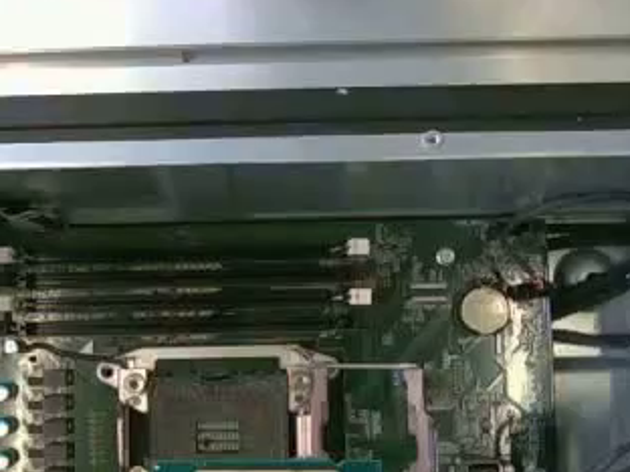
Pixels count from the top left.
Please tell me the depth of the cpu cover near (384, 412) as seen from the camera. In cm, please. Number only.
34.2
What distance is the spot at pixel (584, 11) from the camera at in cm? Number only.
39.5
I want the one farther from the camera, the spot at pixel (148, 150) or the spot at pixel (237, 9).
spot at pixel (237, 9)
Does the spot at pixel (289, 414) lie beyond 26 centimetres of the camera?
Yes
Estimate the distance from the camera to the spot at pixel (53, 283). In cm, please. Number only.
33.3
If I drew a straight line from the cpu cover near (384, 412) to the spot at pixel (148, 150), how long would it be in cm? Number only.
18.8
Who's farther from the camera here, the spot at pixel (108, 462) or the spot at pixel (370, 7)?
spot at pixel (370, 7)
